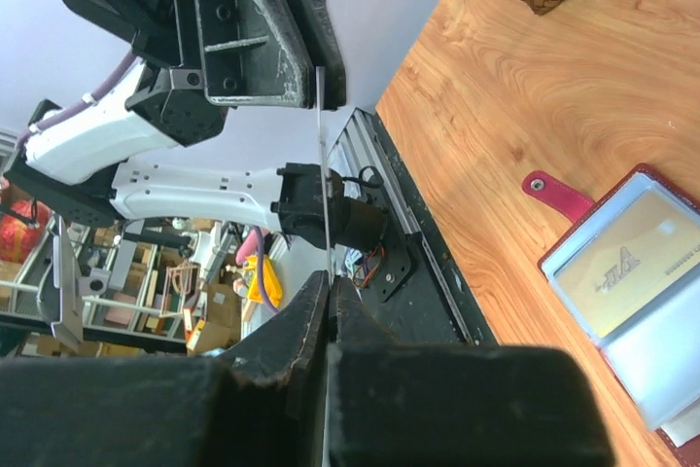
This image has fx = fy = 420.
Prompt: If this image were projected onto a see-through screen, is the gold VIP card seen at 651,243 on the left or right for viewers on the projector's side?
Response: right

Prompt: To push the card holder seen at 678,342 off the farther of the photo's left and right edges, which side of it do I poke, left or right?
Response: right

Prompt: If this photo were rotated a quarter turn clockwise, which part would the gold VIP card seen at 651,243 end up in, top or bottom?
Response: bottom

